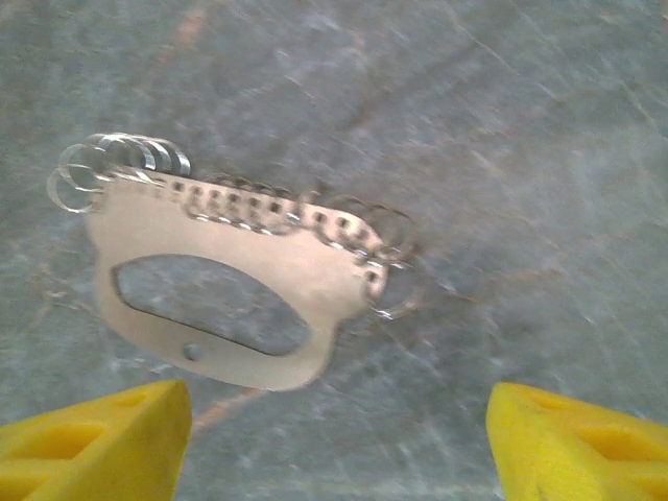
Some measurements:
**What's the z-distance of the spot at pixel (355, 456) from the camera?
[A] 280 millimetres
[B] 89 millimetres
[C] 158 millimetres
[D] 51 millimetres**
[C]

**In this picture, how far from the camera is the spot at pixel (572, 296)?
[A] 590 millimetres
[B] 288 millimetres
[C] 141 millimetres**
[C]

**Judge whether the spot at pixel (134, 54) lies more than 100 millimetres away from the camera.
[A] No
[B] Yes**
[B]

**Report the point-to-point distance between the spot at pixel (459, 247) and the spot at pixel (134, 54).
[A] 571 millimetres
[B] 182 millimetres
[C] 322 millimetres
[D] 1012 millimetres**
[B]

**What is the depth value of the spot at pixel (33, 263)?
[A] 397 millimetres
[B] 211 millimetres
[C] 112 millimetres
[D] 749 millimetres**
[B]

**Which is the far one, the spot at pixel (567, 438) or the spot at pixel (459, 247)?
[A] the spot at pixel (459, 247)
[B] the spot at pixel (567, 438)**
[A]

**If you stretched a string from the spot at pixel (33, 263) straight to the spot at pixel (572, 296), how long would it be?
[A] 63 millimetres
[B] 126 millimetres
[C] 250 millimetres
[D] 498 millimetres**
[C]

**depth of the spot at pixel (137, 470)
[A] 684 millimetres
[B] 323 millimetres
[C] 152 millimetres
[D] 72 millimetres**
[D]

